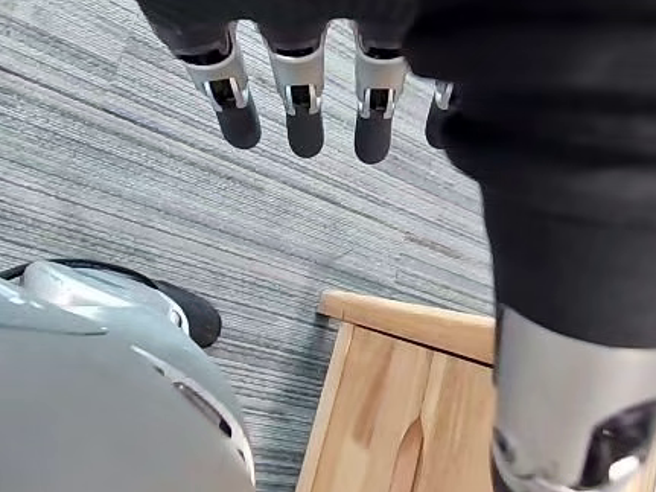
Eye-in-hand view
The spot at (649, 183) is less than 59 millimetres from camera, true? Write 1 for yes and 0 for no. 1
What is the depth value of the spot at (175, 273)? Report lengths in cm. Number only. 54.6
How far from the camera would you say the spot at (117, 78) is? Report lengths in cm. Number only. 50.5
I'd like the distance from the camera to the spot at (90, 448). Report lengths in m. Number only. 0.120
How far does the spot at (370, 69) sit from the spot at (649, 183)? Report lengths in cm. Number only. 11.2
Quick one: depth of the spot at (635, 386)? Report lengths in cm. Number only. 6.3
